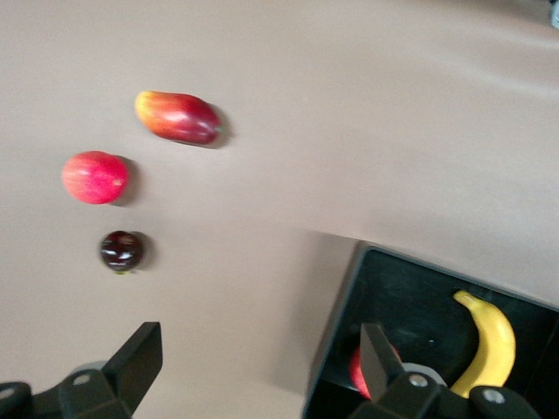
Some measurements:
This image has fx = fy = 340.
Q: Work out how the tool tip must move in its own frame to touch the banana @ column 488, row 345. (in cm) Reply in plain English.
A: In the end effector's own frame, reaching the banana @ column 488, row 345 takes a move of 28.7 centimeters to the right, 14.0 centimeters down and 27.6 centimeters forward.
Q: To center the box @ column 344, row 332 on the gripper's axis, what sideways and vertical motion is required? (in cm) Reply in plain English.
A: To center the box @ column 344, row 332 on the tool axis, the gripper moves 10.3 centimeters to the right and 14.5 centimeters down.
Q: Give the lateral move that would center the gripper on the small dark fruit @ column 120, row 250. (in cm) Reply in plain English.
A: The TCP must translate sideways to align with the small dark fruit @ column 120, row 250, by 21.7 centimeters to the left.
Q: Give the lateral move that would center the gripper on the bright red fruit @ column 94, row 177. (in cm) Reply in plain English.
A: The TCP must translate sideways to align with the bright red fruit @ column 94, row 177, by 24.2 centimeters to the left.
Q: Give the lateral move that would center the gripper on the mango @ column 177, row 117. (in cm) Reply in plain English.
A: The TCP must translate sideways to align with the mango @ column 177, row 117, by 12.7 centimeters to the left.
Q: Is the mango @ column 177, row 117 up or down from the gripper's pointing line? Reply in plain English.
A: For pointing at the mango @ column 177, row 117, the required vertical shift in the tool frame is up.
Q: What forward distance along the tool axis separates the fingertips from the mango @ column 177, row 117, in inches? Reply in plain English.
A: The axial distance from the jaws to the mango @ column 177, row 117 is 11.5 inches.
